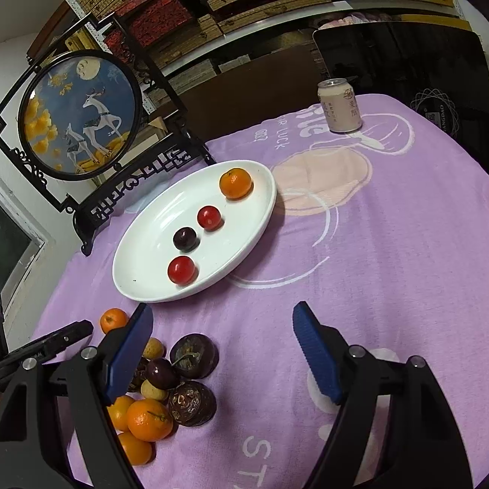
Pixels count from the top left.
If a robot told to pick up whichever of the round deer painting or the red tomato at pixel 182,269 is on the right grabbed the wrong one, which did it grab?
The round deer painting.

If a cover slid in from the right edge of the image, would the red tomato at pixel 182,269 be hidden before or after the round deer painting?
Before.

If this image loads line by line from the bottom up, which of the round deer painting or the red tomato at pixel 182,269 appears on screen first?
The red tomato.

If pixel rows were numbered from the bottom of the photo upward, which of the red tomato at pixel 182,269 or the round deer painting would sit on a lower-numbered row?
The red tomato.

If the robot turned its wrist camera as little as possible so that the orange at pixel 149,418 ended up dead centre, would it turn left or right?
Left.

